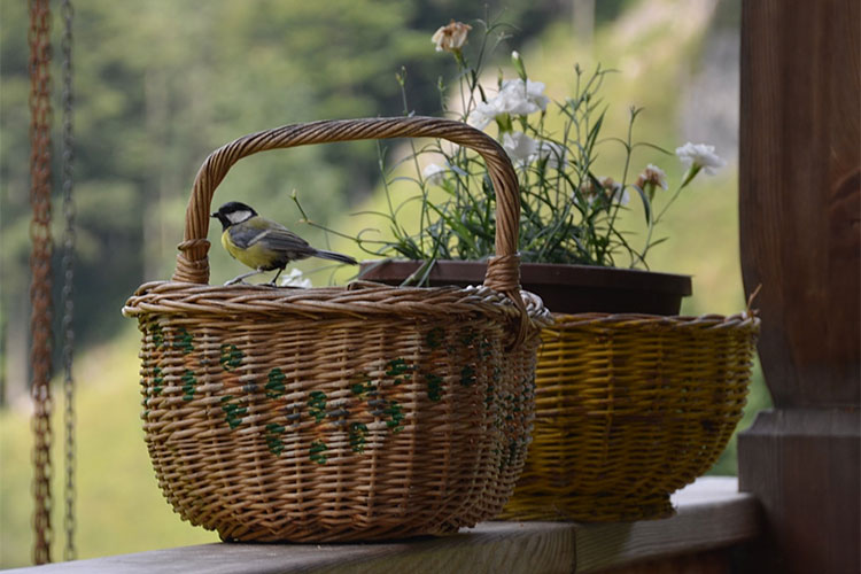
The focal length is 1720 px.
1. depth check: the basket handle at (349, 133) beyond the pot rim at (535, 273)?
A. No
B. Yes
A.
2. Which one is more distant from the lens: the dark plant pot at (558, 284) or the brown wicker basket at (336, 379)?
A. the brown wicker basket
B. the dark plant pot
B.
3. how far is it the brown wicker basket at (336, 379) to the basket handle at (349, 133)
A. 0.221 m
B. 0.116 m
A.
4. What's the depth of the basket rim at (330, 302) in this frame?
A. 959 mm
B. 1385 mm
B.
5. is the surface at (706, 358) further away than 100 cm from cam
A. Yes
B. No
A.
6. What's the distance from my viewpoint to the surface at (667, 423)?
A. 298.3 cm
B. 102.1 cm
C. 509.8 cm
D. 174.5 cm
D.
